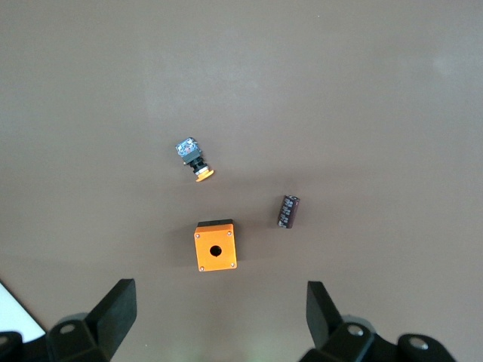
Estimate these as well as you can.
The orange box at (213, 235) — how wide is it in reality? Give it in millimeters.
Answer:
Something like 71 mm.
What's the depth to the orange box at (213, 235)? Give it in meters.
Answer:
The orange box at (213, 235) sits about 0.536 m away.
